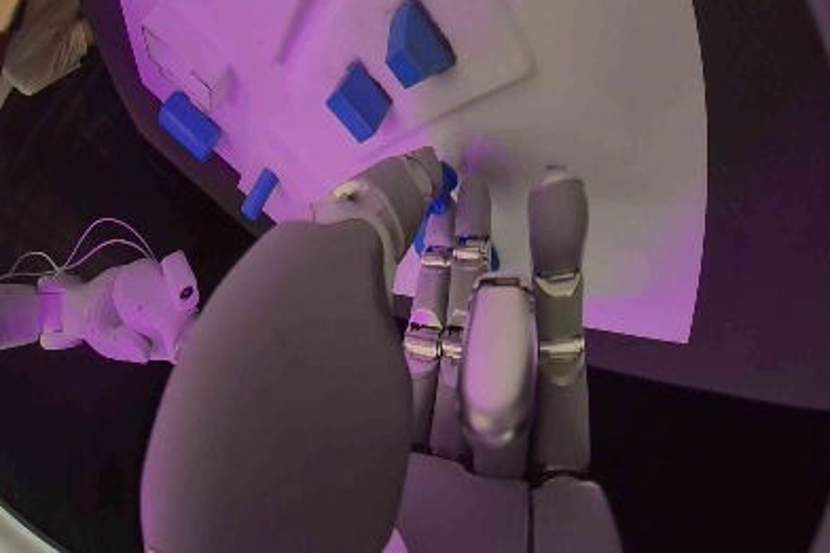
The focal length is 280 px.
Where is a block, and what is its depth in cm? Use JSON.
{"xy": [358, 102], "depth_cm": 10.4}
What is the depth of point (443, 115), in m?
0.113
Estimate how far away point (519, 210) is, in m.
0.131
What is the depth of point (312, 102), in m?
0.138
